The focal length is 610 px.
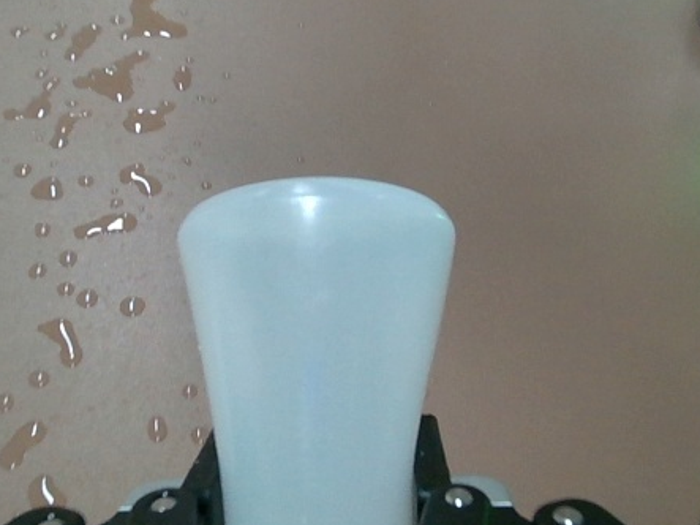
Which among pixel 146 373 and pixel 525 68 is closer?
pixel 146 373

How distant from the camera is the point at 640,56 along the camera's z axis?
0.477 m

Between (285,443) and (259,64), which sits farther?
(259,64)

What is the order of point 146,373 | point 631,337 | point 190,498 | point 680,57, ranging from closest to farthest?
1. point 190,498
2. point 146,373
3. point 631,337
4. point 680,57

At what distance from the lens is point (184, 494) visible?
4.87 inches

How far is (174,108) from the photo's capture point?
389mm

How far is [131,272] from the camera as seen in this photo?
0.346 metres

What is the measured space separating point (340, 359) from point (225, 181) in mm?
273

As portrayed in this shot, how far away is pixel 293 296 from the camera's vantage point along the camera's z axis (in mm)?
123

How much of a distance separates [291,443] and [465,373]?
0.814 ft

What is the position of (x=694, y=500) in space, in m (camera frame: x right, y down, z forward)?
(0.197, 0.136, 0.350)

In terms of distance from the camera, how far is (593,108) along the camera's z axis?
44.7 cm

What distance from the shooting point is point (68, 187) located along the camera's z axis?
35.8 centimetres

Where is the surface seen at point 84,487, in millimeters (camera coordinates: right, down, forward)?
(-128, 108, 304)

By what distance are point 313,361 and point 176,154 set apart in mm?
287

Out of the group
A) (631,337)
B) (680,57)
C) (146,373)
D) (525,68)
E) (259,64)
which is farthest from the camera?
(680,57)

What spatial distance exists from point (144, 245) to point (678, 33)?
1.501 feet

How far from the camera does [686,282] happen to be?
0.404 m

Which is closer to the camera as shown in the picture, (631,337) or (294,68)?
(631,337)

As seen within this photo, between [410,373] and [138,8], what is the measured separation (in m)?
0.380

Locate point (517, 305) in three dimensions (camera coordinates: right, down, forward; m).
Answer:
(0.103, 0.027, 0.377)

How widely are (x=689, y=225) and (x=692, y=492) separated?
0.584 feet

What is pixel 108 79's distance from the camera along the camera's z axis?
0.388m
